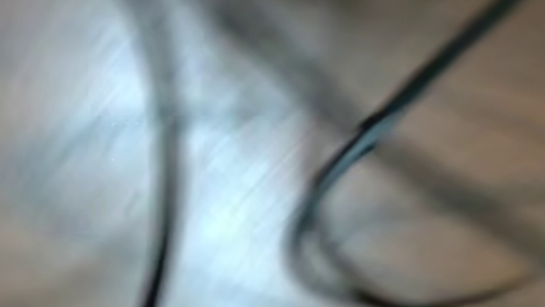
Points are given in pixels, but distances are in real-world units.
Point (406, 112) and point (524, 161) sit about 40mm from each other.
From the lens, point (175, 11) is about 159mm away.
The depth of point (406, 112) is 168mm.
